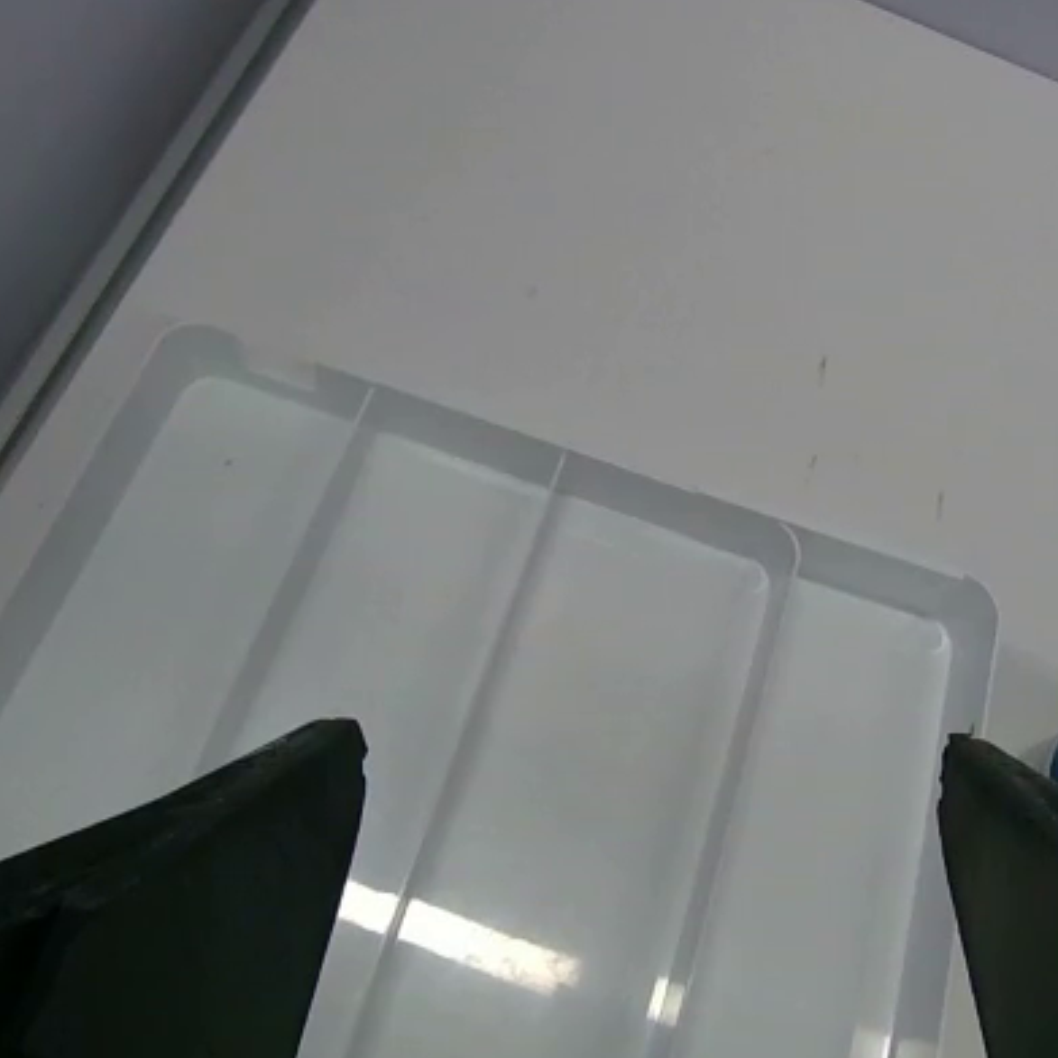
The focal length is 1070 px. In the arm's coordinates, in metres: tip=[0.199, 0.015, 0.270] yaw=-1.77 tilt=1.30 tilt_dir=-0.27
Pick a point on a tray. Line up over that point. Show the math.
Tray: at (629, 997)
Going straight down, the gripper lands at: (502, 955)
Offset right in the image ≈ 0.047 m
Offset up in the image ≈ -0.013 m
Image right, in the arm's axes = (cos(yaw), sin(yaw)) = (cos(-1.77), sin(-1.77)) = (-0.198, -0.980)
Image up, in the arm's axes = (-sin(yaw), cos(yaw)) = (0.980, -0.198)
Move = offset right × image right + offset up × image up = 0.047 × (-0.198, -0.980) + (-0.013) × (0.980, -0.198) = (-0.022, -0.043) m
New position = tip + move = (0.199, 0.015) + (-0.022, -0.043) = (0.177, -0.028) m
Distance to move = √((-0.022)² + (-0.043)²) = 0.048 m
Lined up before moving (within 0.02 m)? 0.048 ≥ 0.02, so no
